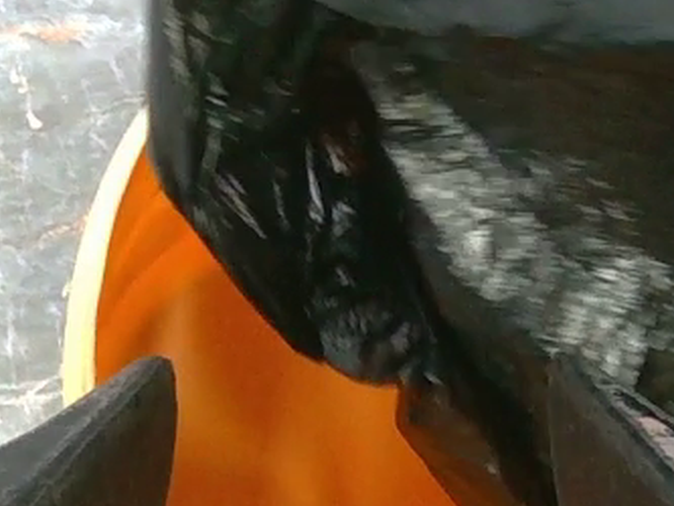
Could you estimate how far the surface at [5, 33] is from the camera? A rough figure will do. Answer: The depth is 44 cm.
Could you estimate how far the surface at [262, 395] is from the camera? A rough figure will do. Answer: The depth is 43 cm.
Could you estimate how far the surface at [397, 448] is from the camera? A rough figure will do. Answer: The depth is 45 cm.
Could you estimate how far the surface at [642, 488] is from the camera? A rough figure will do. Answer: The depth is 9 cm.
